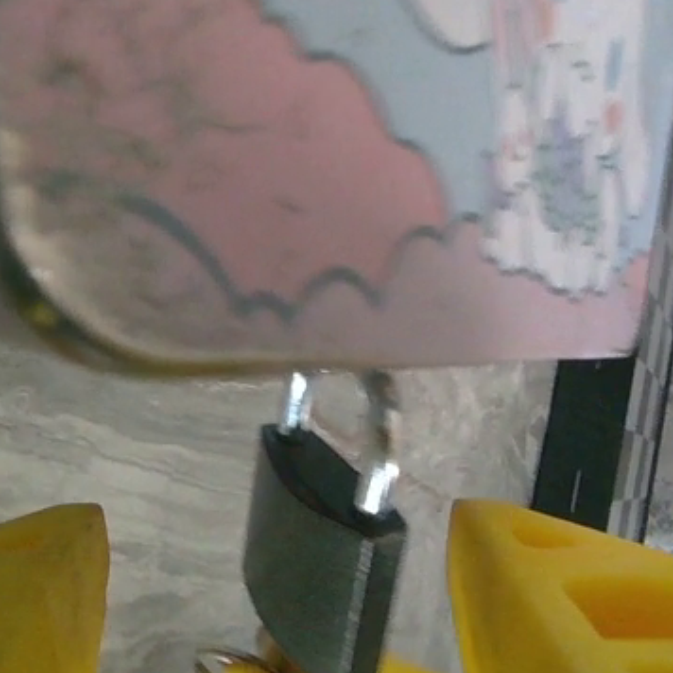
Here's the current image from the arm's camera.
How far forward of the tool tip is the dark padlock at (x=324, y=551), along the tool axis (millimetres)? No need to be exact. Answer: 7
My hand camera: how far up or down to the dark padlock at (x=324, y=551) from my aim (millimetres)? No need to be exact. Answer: 8 down
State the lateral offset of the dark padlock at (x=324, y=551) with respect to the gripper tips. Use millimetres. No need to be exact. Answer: 7 right
